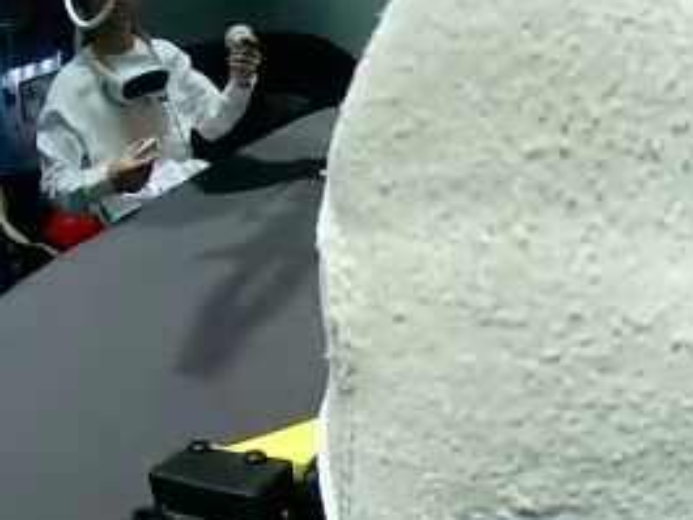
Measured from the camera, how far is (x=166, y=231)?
0.429 m

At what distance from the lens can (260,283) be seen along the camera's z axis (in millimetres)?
310

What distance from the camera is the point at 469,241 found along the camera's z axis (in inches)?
2.46

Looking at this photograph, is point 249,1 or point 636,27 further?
point 249,1

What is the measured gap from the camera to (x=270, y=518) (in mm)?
78

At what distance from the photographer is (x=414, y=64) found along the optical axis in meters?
0.066

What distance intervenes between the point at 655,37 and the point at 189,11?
3017 mm

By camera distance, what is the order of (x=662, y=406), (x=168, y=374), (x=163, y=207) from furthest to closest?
(x=163, y=207) > (x=168, y=374) > (x=662, y=406)

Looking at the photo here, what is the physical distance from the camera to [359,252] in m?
0.070

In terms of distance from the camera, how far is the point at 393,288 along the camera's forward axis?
0.067 meters

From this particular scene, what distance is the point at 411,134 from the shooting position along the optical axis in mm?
66

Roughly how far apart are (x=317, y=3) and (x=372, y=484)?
8.807ft

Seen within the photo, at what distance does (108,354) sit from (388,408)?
0.232 meters

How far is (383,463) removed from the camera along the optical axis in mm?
66

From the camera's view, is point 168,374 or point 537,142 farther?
point 168,374

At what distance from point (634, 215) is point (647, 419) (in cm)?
2.4

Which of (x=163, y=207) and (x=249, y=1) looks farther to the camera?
(x=249, y=1)

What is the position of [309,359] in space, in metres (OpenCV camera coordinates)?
(-0.017, 0.040, 0.229)

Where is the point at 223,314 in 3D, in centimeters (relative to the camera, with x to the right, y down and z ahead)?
(-6.4, 2.8, 27.9)

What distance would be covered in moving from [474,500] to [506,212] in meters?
0.034

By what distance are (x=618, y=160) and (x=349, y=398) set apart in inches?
1.74

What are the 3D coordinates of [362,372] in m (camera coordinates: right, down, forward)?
(0.001, 0.014, 0.068)

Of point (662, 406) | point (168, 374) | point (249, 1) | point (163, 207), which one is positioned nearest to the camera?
point (662, 406)
